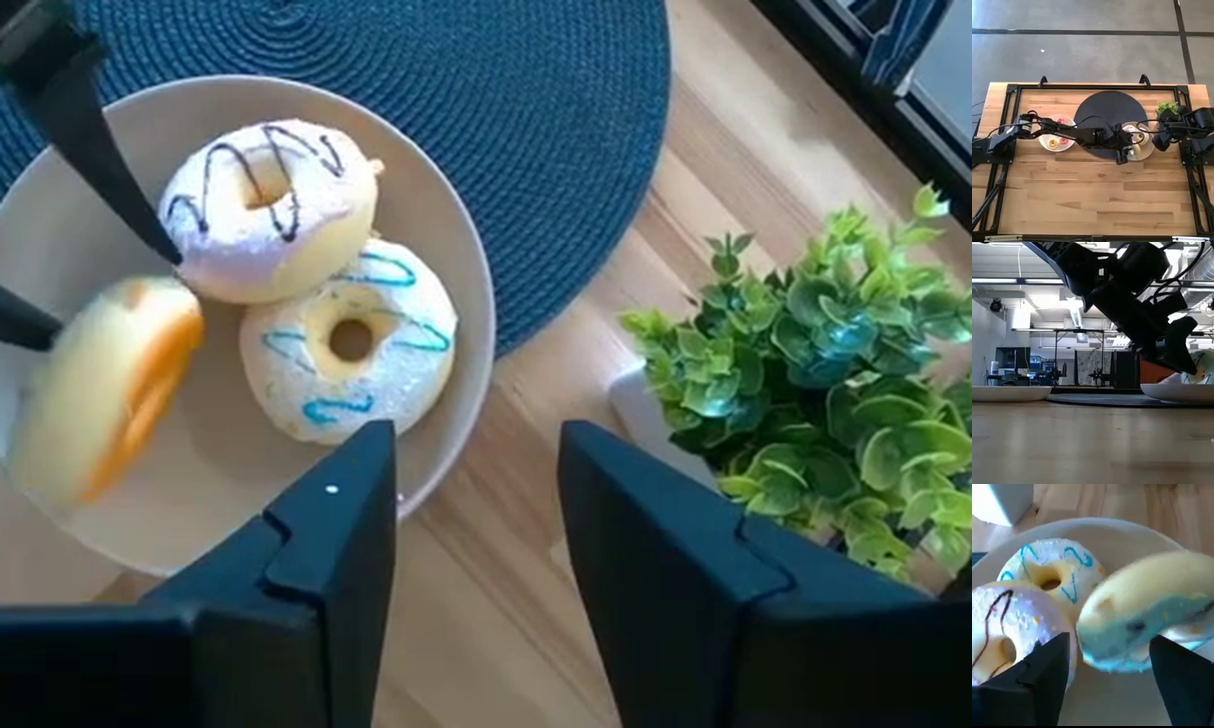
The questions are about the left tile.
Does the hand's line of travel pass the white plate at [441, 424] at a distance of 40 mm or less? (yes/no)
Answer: no
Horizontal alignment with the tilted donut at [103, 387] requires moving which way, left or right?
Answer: left
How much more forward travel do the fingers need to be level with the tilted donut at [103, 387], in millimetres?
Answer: 103 mm
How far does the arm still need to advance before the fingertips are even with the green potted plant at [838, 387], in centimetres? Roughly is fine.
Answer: 9 cm
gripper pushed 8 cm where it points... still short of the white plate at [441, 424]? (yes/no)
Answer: yes
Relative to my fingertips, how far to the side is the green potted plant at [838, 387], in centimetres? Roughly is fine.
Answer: right 11 cm
